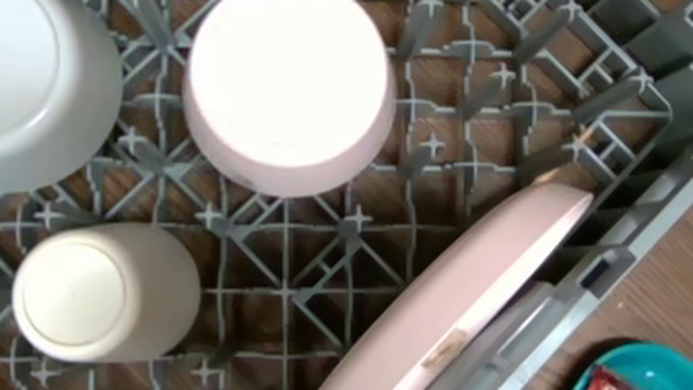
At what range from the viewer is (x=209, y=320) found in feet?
1.309

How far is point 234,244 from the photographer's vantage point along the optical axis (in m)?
0.402

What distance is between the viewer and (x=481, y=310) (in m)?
0.221

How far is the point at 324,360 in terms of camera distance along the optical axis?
0.399m

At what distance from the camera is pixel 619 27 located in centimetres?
42.0

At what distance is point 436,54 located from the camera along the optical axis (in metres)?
0.432

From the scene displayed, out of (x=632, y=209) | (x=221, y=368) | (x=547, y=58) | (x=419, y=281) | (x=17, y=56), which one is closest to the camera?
(x=419, y=281)

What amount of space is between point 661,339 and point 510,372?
0.173 meters

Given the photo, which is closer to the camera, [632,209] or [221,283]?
[632,209]

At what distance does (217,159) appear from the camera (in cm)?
35.1

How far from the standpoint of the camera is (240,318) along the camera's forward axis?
401 mm

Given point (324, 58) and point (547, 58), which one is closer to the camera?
point (324, 58)

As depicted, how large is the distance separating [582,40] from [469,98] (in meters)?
0.089

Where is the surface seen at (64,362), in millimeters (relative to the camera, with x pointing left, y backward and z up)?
(161, -385, -96)

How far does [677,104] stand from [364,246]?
0.716ft

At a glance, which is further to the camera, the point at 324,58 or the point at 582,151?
the point at 582,151

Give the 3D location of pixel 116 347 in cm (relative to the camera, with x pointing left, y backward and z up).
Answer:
(10.0, -29.1, -6.6)

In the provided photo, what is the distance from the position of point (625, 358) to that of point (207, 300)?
0.868ft

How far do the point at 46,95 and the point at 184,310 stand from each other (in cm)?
12.6

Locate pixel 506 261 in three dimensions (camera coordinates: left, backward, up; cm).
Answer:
(-5.4, -22.5, -2.2)

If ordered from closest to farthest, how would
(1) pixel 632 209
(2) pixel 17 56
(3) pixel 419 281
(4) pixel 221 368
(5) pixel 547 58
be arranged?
1. (3) pixel 419 281
2. (2) pixel 17 56
3. (1) pixel 632 209
4. (4) pixel 221 368
5. (5) pixel 547 58

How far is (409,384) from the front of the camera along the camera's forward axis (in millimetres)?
223

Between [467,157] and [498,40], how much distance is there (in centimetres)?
8.2
